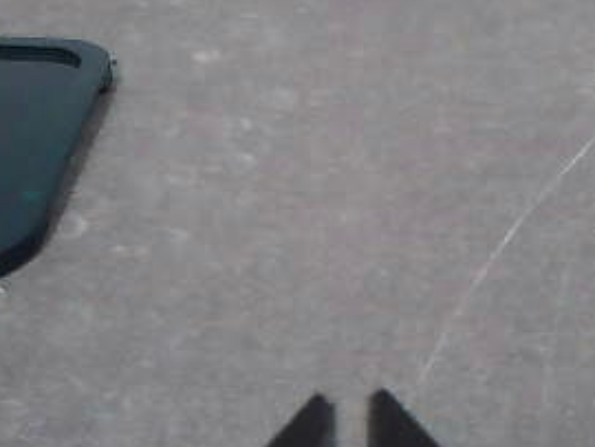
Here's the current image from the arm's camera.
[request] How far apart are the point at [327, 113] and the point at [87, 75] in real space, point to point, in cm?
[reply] My estimate is 10.3 cm.
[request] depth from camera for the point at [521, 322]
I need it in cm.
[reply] 31.5 cm or so.
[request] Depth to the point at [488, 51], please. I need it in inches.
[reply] That's 18.8 in.
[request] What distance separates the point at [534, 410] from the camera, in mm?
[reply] Its depth is about 284 mm.
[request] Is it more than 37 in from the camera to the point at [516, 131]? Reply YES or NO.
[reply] NO
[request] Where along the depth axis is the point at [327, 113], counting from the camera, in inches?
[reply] Its depth is about 16.6 in.
